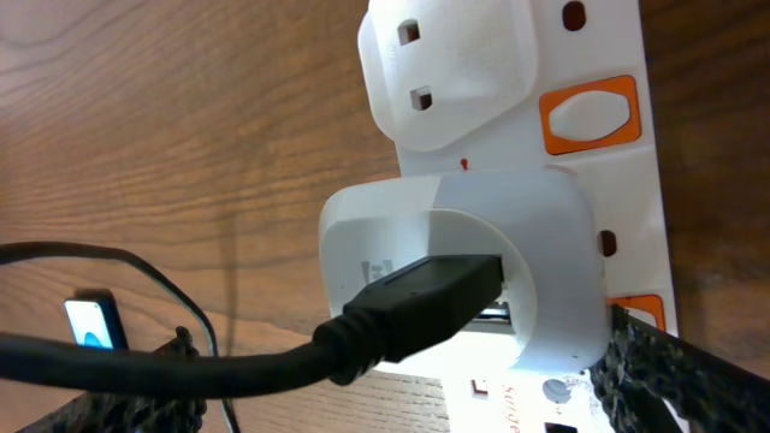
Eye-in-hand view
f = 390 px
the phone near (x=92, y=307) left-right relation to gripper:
left
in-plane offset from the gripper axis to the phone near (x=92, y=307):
8.9 inches to the left, 4.7 inches down
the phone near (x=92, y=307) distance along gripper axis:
6.7 inches
